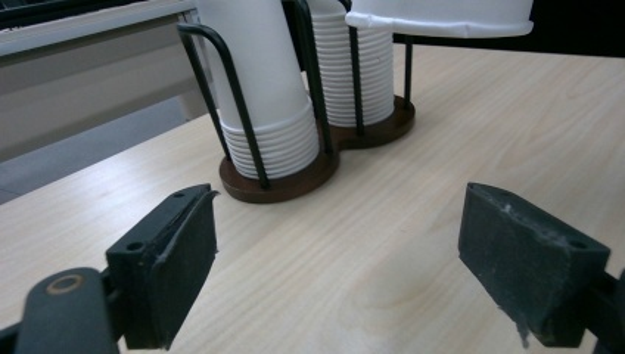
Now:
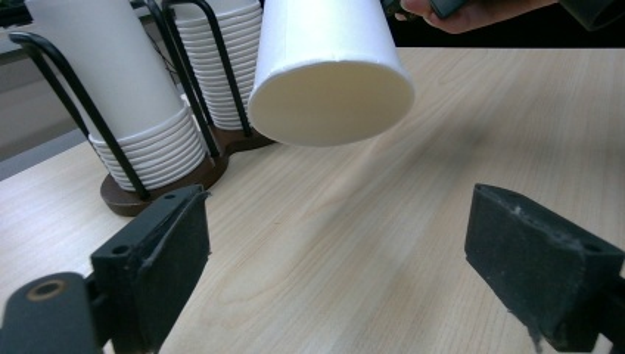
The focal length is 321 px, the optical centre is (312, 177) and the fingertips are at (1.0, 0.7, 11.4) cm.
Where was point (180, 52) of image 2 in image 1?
[310, 47]
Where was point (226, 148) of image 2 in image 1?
[338, 145]
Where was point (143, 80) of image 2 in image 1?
[282, 75]
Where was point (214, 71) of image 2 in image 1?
[338, 67]
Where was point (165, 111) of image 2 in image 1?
[294, 107]
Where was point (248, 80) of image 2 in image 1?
[369, 79]
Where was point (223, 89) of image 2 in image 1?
[342, 85]
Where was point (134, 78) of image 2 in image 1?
[276, 73]
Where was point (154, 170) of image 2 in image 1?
[277, 161]
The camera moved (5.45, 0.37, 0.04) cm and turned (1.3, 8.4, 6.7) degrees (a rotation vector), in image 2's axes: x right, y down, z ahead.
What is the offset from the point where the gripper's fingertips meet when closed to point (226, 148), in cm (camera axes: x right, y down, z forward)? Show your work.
Same point in image 1: (338, 145)
Lens distortion: small
With the camera's turn undone = (338, 145) rotated by (-1.3, -8.4, -6.7) degrees = (287, 152)
Parallax in x = 287 − 226 = 61 px
Pixels from centre = 287 − 312 = -25 px
Depth = (focal length × move right − pixels from centre × move ahead) ÷ parallax = (321 × 5.45 − (-25) × 0.04) ÷ 61 = (1749.45 − (-1)) ÷ 61 = 1750.45 ÷ 61 = 28.7 cm
Right of the camera = (x − centre x) × depth ÷ focal length = (226 − 312) × 28.7 ÷ 321 = -7.7 cm
Down from the camera = (y − centre y) × depth ÷ focal length = (148 − 177) × 28.7 ÷ 321 = -2.6 cm
Offset = (right, down, depth) − fingertips = (-7.7, -2.6, 28.7) − (1.0, 0.7, 11.4) = (-8.7, -3.3, 17.3) cm
Between the fingers? no
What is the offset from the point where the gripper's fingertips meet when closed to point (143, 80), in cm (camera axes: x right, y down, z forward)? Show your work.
Same point in image 1: (282, 75)
Lens distortion: small
With the camera's turn undone = (282, 75) rotated by (-1.3, -8.4, -6.7) degrees = (222, 87)
Parallax in x = 222 − 143 = 79 px
Pixels from centre = 222 − 312 = -90 px
Depth = (focal length × move right − pixels from centre × move ahead) ÷ parallax = (321 × 5.45 − (-90) × 0.04) ÷ 79 = (1749.45 − (-3.6)) ÷ 79 = 1753.05 ÷ 79 = 22.2 cm
Right of the camera = (x − centre x) × depth ÷ focal length = (143 − 312) × 22.2 ÷ 321 = -11.7 cm
Down from the camera = (y − centre y) × depth ÷ focal length = (80 − 177) × 22.2 ÷ 321 = -6.7 cm
Offset = (right, down, depth) − fingertips = (-11.7, -6.7, 22.2) − (1.0, 0.7, 11.4) = (-12.7, -7.4, 10.8) cm
Between the fingers? no
